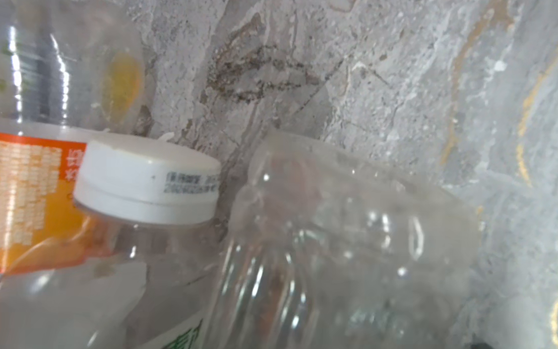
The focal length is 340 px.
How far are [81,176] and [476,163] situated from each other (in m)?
0.118

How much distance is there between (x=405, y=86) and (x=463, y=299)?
0.070m

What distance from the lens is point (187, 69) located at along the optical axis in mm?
151

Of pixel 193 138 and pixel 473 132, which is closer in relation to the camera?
pixel 473 132

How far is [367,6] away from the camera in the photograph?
118mm

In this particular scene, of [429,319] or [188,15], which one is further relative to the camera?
[188,15]

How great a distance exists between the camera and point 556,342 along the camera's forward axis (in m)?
0.095

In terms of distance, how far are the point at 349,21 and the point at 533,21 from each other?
0.194 ft

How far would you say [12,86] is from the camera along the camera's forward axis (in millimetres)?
117

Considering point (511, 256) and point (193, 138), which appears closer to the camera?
point (511, 256)

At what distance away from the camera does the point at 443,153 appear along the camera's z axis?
0.354ft

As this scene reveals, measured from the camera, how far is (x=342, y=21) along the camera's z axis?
12.2 centimetres

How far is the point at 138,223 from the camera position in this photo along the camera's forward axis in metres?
0.098

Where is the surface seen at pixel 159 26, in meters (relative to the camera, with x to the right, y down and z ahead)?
(-0.051, -0.061, 0.157)

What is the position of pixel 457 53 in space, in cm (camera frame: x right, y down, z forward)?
(5.9, -3.7, 10.5)

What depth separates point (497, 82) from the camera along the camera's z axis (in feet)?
0.329

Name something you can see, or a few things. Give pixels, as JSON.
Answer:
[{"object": "crushed clear plastic bottle", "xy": [346, 279]}]
